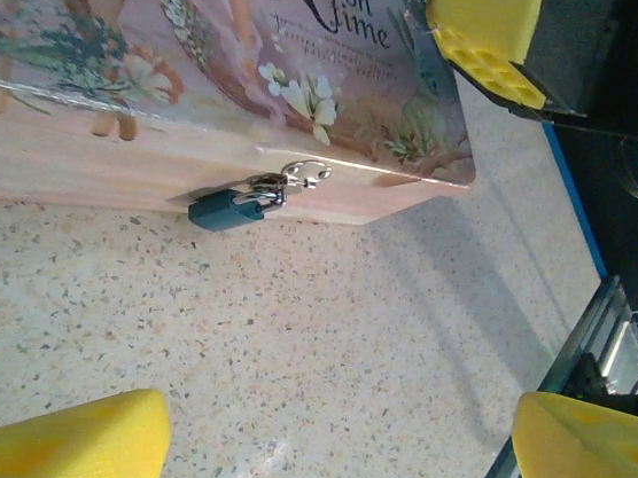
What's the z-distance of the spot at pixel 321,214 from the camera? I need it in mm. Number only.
262
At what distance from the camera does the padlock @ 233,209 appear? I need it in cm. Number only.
18.8
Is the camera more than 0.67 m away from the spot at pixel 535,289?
no
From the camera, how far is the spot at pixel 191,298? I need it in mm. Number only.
213
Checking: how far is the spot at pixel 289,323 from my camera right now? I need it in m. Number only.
0.246
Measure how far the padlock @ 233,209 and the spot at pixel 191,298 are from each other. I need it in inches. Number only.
2.1
